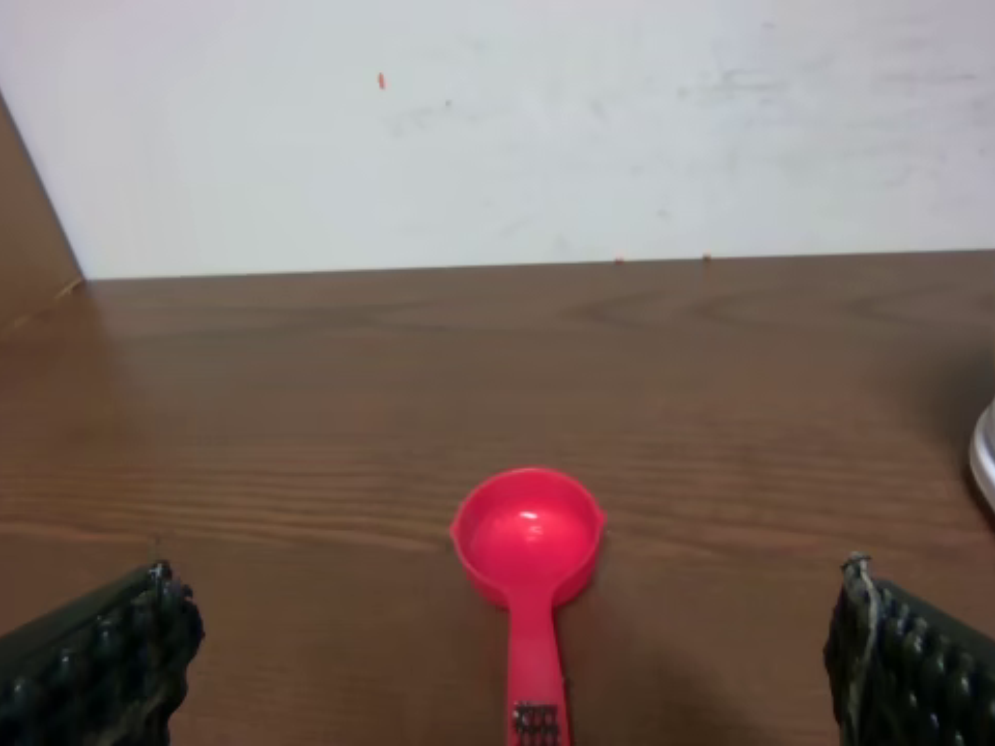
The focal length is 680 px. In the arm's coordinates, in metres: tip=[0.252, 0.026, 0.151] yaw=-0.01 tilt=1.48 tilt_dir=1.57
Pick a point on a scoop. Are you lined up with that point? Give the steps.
Scoop: pixel (527, 525)
Where the gripper would land if lowered straight down: below the picture
Gap right in the picture ≈ -0.010 m
Gap up in the picture ≈ 0.167 m
Picture right, in the arm's axes = (cos(yaw), sin(yaw)) = (cos(-0.01), sin(-0.01)) = (1.000, -0.010)
Picture up, in the arm's axes = (-sin(yaw), cos(yaw)) = (0.010, 1.000)
Move = gap right * picture right + gap up * picture up = -0.010 * (1.000, -0.010) + 0.167 * (0.010, 1.000) = (-0.008, 0.167) m
Goal = tip + move = (0.252, 0.026) + (-0.008, 0.167) = (0.244, 0.193) m
Distance to move = sqrt((-0.008)^2 + 0.167^2) = 0.167 m
Lined up (within 0.02 m)? 0.167 >= 0.02, so no
